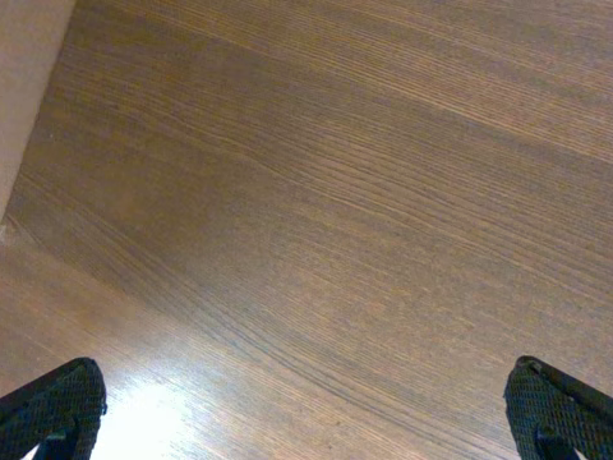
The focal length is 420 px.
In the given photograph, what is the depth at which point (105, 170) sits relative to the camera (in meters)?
0.449

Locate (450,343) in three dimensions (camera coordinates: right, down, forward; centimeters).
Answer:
(12.2, 9.6, 34.9)

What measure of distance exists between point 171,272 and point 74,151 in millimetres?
182

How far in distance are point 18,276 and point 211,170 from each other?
26.8 centimetres

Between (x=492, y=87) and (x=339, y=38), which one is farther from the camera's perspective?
(x=339, y=38)

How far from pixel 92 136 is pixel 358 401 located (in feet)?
1.279

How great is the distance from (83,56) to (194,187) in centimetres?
20.8

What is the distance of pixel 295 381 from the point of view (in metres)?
0.383

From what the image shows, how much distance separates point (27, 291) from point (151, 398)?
19.4 centimetres

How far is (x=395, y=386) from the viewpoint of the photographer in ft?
1.179

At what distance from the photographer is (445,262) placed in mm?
353

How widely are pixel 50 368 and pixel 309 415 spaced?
0.299m

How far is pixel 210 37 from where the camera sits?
1.385ft

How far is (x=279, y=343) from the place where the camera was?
0.389 m

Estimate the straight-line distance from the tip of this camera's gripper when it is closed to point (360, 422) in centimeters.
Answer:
30.7

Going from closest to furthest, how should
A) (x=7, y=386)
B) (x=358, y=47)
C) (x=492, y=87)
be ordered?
(x=492, y=87)
(x=358, y=47)
(x=7, y=386)

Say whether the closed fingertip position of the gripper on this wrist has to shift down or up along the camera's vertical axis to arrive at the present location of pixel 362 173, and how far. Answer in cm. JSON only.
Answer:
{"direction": "up", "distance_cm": 8.5}

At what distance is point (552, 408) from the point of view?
7.8 cm

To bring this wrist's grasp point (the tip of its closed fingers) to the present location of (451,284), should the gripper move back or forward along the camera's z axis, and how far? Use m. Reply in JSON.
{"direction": "forward", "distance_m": 0.256}

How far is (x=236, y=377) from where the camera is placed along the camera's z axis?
15.72 inches

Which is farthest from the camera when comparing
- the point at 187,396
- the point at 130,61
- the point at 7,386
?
the point at 7,386

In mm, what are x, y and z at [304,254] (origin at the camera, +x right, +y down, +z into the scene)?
(-2, 23, 386)

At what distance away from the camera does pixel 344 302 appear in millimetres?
374

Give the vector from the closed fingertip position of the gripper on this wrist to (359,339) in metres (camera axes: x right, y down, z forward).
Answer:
(0.047, 0.063, 0.274)

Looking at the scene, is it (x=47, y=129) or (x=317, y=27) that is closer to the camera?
(x=317, y=27)

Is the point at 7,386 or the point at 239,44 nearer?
the point at 239,44

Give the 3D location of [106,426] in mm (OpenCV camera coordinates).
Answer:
(-212, 208, 437)
